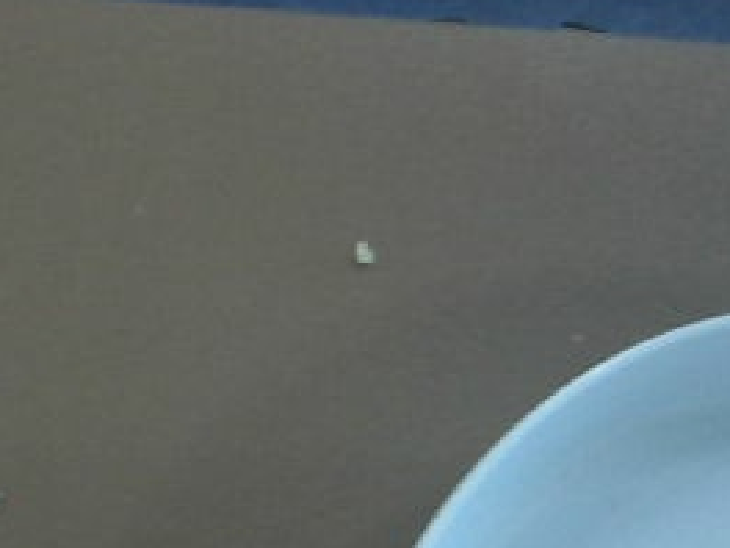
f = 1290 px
Is the spot at [98, 9] farther from the camera than the spot at [40, 460]? (yes/no) -> Yes
Now find how far the spot at [377, 31] is from the spot at [573, 264]. Report lengths in centimeters. Tell me briefly. -> About 5.8 cm.
The spot at [15, 112] vs the spot at [548, 109], which is nearer the lens? Tell me briefly. -> Looks like the spot at [15, 112].
I'd like to know the distance between the spot at [548, 109] and the spot at [98, 9]. Report lengths in centimeters. Tell me briefly. -> About 8.9 cm apart.
What is the distance between the spot at [335, 322] and the spot at [40, 460], measured point to point, in centimeters? Answer in a sentence. -> It comes to 5.7 cm.
How far is the spot at [573, 264] from me, looking through this camera, in centimeters? Answer in a sentence. -> It's roughly 24.6 cm from the lens.
For this image, is the spot at [335, 322] less than 17 cm away from the camera? (yes/no) -> No
Estimate depth: the spot at [377, 31]. Report lengths in centimeters. Tell me briefly. -> Estimated at 25.0 cm.
